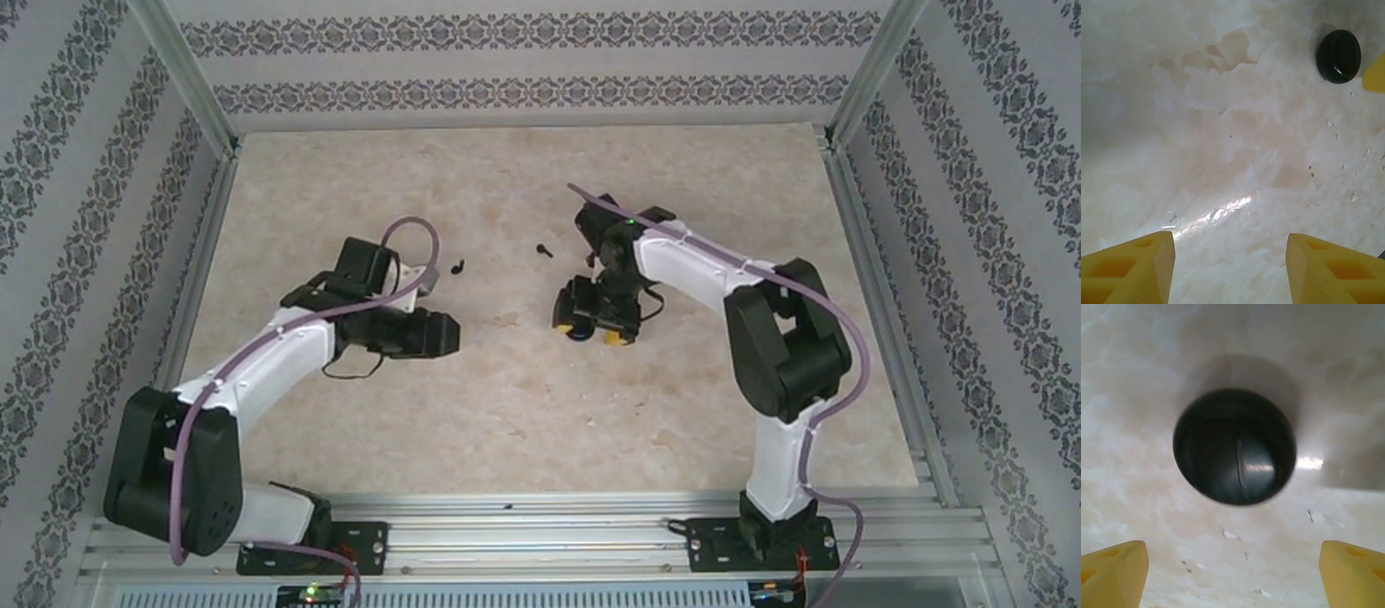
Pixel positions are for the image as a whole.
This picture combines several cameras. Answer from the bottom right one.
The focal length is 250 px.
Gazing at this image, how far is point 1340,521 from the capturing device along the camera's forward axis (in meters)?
0.116

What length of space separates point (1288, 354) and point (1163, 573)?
0.177 meters

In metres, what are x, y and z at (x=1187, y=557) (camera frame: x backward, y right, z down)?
(-0.167, -0.031, 0.069)

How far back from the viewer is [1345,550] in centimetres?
7.9

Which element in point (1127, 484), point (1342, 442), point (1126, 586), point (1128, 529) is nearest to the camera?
point (1126, 586)

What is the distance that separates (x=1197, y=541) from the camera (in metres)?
0.155

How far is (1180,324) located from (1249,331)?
0.086 ft

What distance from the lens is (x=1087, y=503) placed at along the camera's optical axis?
0.554 ft

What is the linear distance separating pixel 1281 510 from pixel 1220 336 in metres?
0.083

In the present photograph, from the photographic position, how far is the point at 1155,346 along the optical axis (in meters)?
0.099

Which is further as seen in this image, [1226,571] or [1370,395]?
[1226,571]

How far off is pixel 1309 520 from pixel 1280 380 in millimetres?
69

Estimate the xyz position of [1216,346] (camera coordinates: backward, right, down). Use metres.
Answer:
(-0.092, -0.006, -0.041)

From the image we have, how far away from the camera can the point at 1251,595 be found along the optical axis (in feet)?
0.552

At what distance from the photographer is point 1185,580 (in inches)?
7.21

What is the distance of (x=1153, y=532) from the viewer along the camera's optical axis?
0.537 ft

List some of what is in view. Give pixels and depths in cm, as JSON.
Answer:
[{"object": "charging case", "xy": [1233, 446], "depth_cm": 9.0}]

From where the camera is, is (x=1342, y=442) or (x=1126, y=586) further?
(x=1342, y=442)
